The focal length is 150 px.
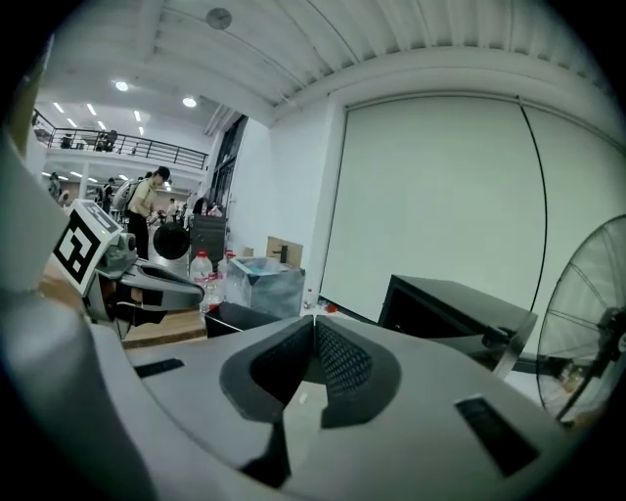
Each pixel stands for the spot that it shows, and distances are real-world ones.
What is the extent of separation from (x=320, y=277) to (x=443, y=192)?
1303 millimetres

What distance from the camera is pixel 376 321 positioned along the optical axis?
1125mm

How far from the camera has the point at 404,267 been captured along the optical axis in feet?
3.343

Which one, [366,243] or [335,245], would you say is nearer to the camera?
[366,243]

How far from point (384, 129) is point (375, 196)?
676 millimetres

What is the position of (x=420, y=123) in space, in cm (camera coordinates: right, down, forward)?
(88.9, -104.5, 88.7)

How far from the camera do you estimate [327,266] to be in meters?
1.473

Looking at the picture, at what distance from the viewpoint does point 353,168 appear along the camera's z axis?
4.290 ft

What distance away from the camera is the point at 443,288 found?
1.256 feet

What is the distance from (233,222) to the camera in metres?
2.590

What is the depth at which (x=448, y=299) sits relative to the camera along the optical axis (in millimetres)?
270

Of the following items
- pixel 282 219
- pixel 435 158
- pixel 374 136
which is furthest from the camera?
pixel 282 219

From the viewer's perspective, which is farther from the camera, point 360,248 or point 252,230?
point 252,230

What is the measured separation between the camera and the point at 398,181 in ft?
3.446

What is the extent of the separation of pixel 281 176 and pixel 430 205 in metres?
1.576

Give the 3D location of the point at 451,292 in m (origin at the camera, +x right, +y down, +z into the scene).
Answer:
(0.408, 0.140, 0.343)

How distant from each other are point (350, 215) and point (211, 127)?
6497mm
